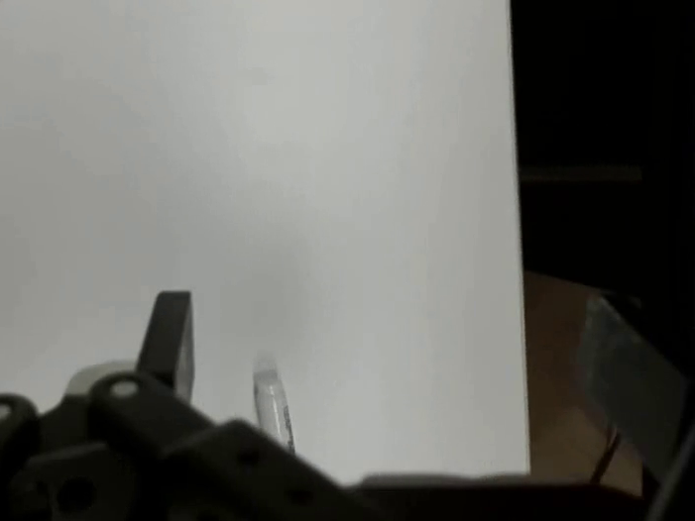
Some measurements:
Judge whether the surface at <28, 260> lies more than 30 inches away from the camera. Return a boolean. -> false
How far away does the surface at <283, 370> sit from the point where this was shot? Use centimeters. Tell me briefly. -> In camera coordinates, the surface at <283, 370> has a depth of 37.9 centimeters.
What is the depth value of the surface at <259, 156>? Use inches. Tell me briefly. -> From the viewpoint of this photo, the surface at <259, 156> is 14.3 inches away.
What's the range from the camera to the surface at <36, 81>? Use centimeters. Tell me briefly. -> The camera is separated from the surface at <36, 81> by 33.3 centimeters.
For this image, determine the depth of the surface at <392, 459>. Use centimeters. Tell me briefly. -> Along the camera's viewing axis, the surface at <392, 459> is 39.9 centimeters out.
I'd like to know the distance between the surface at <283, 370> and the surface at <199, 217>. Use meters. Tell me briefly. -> The distance separating the surface at <283, 370> and the surface at <199, 217> is roughly 0.091 meters.
